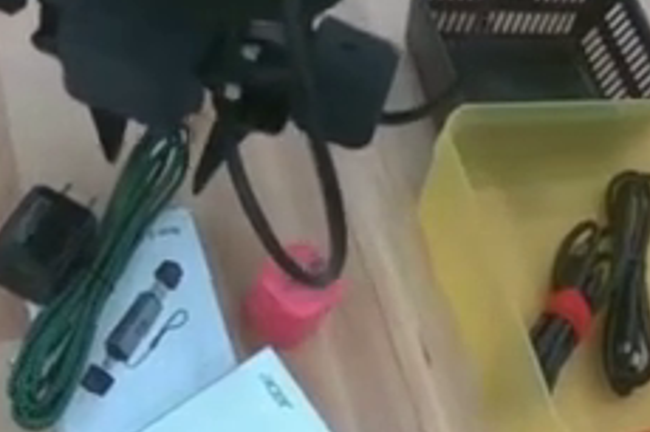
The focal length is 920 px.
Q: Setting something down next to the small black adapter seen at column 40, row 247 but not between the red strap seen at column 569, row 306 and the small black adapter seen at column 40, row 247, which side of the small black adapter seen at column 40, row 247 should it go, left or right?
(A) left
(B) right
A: A
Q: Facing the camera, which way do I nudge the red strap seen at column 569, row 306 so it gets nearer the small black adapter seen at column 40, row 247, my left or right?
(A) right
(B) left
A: A
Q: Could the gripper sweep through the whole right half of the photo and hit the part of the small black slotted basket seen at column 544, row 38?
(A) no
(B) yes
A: B
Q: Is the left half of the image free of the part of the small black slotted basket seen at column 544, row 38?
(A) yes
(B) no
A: A
